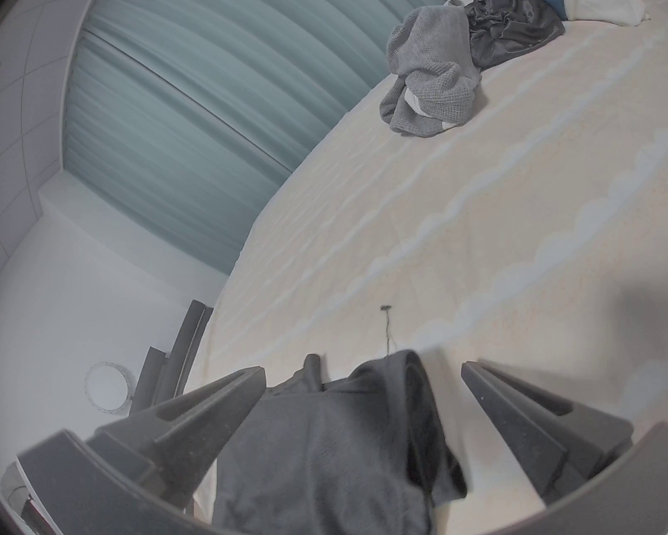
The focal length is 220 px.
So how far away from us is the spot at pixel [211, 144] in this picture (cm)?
134
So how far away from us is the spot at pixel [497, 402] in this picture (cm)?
6
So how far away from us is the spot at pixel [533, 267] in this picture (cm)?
8
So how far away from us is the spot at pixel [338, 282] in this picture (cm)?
22
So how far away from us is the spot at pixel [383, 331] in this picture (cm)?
14
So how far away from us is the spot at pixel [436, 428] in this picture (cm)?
8
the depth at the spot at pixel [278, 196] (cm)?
112
